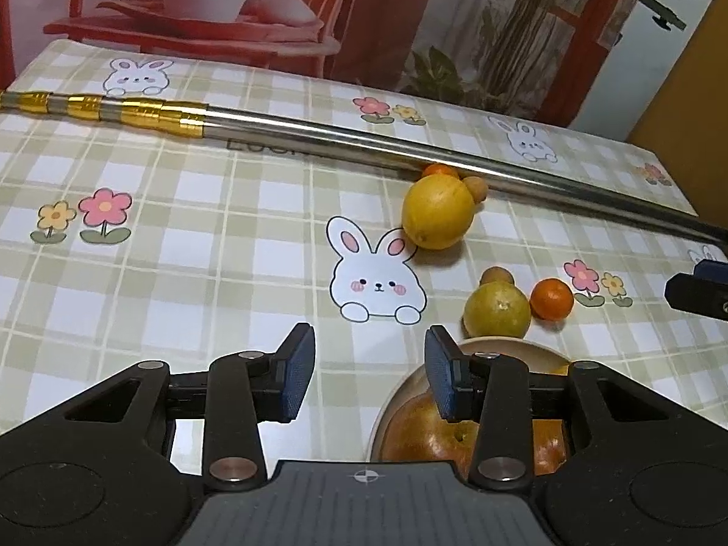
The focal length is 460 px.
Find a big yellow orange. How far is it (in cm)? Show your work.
Pixel: (438, 204)
Edge pixels: (407, 234), (466, 188)
Apparent size = sqrt((466 - 407)^2 + (234 - 188)^2) = 75 px
Actual size ≈ 5.9 cm
Depth = focal length * actual size / apparent size = 460 * 5.9 / 75 = 36.2 cm
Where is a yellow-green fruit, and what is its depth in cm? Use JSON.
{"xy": [496, 308], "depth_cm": 29.3}
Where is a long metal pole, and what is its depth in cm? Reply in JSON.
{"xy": [187, 118], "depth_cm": 36.2}
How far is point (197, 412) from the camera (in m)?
0.09
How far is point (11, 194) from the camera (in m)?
0.27
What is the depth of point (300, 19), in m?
0.63
